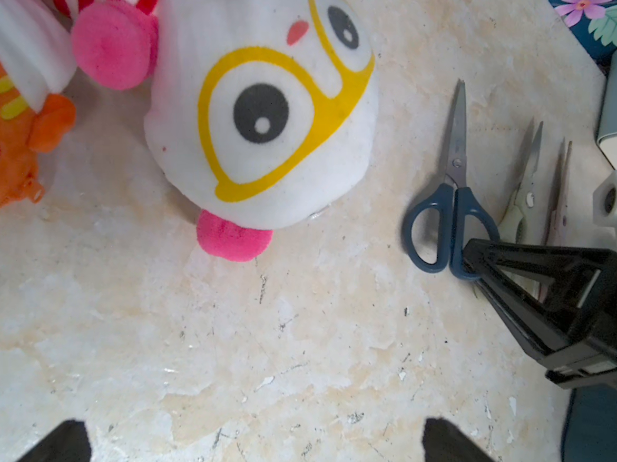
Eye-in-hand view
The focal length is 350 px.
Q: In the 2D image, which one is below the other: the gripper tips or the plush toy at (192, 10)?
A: The gripper tips appear below the plush toy at (192, 10) in the 2D image.
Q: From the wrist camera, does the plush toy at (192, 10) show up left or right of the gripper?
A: Left, that's it.
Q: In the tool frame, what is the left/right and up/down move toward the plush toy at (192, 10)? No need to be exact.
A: The gripper should go 3 centimetres left and 10 centimetres up.
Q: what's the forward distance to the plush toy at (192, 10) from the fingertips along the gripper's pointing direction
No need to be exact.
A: Around 9 centimetres forward.
